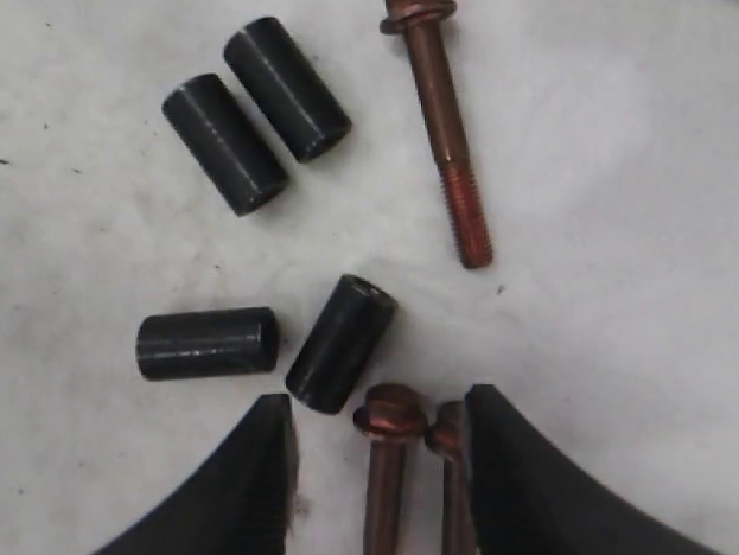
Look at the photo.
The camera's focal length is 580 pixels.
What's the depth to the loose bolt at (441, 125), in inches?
5.5 in.

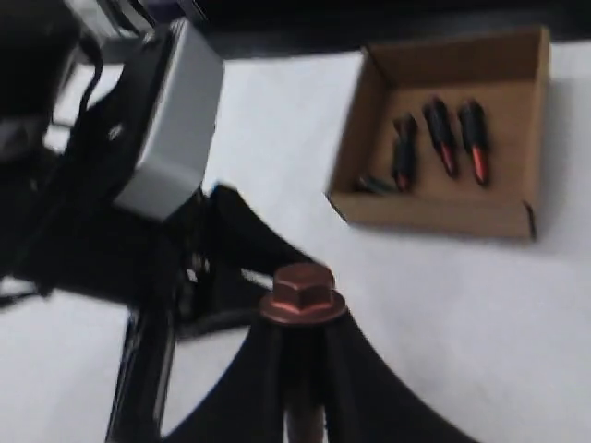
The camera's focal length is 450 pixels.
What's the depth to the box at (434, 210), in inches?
13.0 in.

